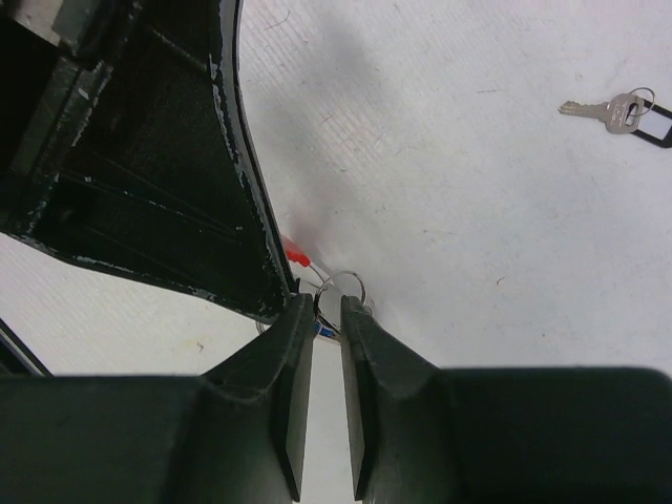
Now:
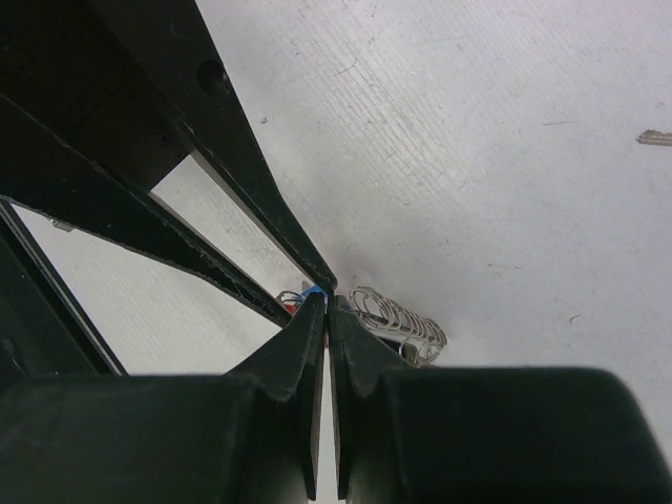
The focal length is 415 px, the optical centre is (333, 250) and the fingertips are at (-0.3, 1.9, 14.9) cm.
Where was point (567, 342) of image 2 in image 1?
[494, 303]
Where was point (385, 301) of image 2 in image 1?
[324, 269]
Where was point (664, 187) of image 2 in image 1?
[580, 156]
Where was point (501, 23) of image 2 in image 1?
out of view
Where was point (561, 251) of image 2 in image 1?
[490, 217]
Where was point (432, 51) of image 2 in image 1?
[368, 9]
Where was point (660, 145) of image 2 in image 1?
[578, 116]
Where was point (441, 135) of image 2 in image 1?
[378, 100]
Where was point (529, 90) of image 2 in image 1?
[463, 56]
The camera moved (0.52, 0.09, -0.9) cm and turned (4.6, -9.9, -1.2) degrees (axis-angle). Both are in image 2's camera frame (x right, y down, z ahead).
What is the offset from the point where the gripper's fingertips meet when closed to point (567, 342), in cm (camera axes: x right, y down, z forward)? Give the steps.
Match in image 1: (494, 303)
Lens distortion: small, but the parallax is too slight for a reliable depth
Depth ≈ 27.9 cm
Right of the camera ≈ 15.9 cm
Down from the camera ≈ 6.3 cm
Offset = (right, down, depth) − fingertips = (15.9, 6.3, 27.9) − (-0.3, 1.9, 14.9) = (16.2, 4.4, 13.0) cm
Is that point where the fingertips would close? no
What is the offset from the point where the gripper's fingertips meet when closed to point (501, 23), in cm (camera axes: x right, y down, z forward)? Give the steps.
Match in image 1: out of view, so can't triangulate
Depth ≈ 26.8 cm
Right of the camera ≈ 11.0 cm
Down from the camera ≈ -14.9 cm
Offset = (right, down, depth) − fingertips = (11.0, -14.9, 26.8) − (-0.3, 1.9, 14.9) = (11.3, -16.8, 11.9) cm
Is that point where the fingertips would close? no
